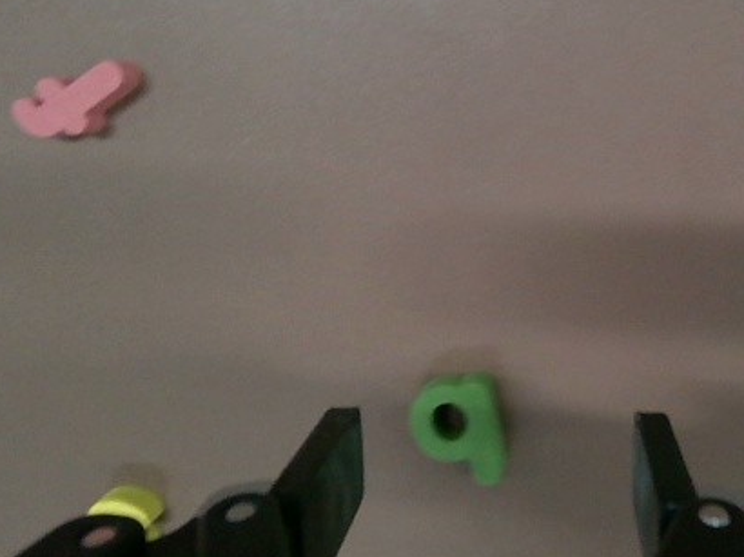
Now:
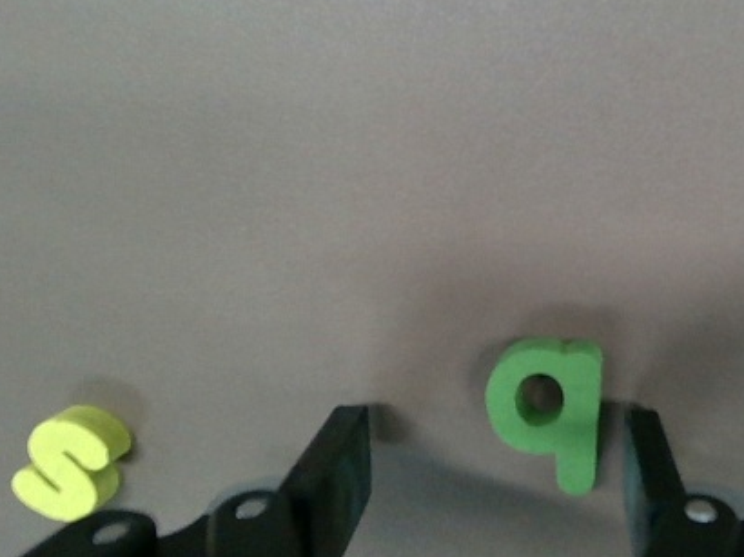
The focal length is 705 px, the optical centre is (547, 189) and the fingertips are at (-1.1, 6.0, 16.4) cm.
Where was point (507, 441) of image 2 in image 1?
[432, 455]
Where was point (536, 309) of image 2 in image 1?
[437, 354]
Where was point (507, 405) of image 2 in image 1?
[426, 430]
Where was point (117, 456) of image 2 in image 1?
[154, 518]
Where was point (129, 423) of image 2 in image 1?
[158, 492]
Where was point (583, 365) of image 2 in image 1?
[475, 392]
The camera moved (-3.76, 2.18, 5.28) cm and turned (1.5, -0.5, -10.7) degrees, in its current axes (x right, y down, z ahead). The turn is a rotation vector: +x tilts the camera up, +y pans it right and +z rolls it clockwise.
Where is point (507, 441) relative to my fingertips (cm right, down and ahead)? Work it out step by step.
In image 1: (432, 455)
Lens distortion: small
Without the rotation = (432, 455) rotated by (-1.5, 0.5, 10.7) degrees = (388, 450)
Shift in x = 388 − 507 = -119 px
Pixels from centre = 388 − 547 = -159 px
Depth = (focal length × move right − pixels from centre × move ahead) ÷ shift = (705 × (-3.76) − (-159) × 5.28) ÷ (-119) = (-2650.8 − (-839.52)) ÷ (-119) = -1811.28 ÷ (-119) = 15.2 cm
Right of the camera = (x − centre x) × depth ÷ focal length = (507 − 547) × 15.2 ÷ 705 = -0.9 cm
Down from the camera = (y − centre y) × depth ÷ focal length = (441 − 189) × 15.2 ÷ 705 = 5.4 cm
Offset = (right, down, depth) − fingertips = (-0.9, 5.4, 15.2) − (-1.1, 6.0, 16.4) = (0.2, -0.6, -1.2) cm
Is that point where the fingertips would close? yes
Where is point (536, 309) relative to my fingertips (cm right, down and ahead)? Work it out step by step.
In image 1: (437, 354)
Lens distortion: small
Without the rotation = (437, 354) rotated by (-1.5, 0.5, 10.7) degrees = (412, 350)
Shift in x = 412 − 536 = -124 px
Pixels from centre = 412 − 547 = -135 px
Depth = (focal length × move right − pixels from centre × move ahead) ÷ shift = (705 × (-3.76) − (-135) × 5.28) ÷ (-124) = (-2650.8 − (-712.8)) ÷ (-124) = -1938 ÷ (-124) = 15.6 cm
Right of the camera = (x − centre x) × depth ÷ focal length = (536 − 547) × 15.6 ÷ 705 = -0.2 cm
Down from the camera = (y − centre y) × depth ÷ focal length = (309 − 189) × 15.6 ÷ 705 = 2.7 cm
Offset = (right, down, depth) − fingertips = (-0.2, 2.7, 15.6) − (-1.1, 6.0, 16.4) = (0.9, -3.3, -0.8) cm
Is that point where the fingertips would close? no
